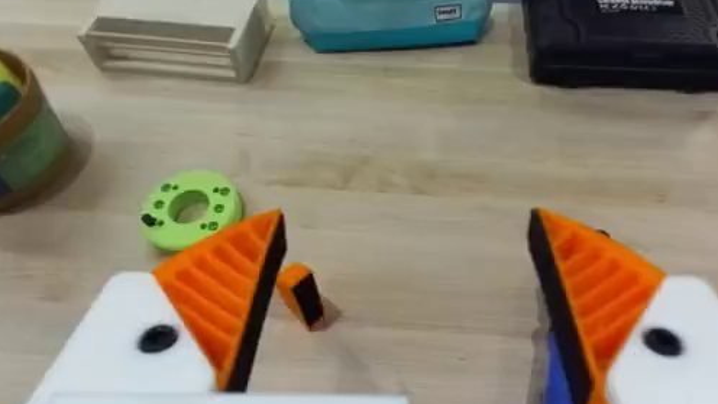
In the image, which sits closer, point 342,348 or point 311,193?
point 342,348

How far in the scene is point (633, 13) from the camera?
551 mm

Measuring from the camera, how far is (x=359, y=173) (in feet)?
1.762

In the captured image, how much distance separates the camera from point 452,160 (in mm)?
538

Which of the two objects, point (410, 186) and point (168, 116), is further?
point (168, 116)

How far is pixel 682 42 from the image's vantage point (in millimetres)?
522

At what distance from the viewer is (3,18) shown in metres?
0.723

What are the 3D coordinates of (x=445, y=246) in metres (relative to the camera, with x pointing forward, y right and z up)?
(0.483, 0.079, -0.041)

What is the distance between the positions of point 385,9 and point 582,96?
0.800 feet

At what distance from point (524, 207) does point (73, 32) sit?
0.600 m

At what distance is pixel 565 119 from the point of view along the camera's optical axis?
55.6 cm

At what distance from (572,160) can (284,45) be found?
1.203 feet

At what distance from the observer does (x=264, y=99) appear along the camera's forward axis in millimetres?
605

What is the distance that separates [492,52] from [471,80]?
0.184ft

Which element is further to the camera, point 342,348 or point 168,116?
point 168,116

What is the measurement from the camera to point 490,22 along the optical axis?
2.145 ft

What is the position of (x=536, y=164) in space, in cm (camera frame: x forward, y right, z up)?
(52.6, 18.0, 3.8)

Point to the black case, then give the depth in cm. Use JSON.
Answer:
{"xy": [634, 19], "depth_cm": 54.6}
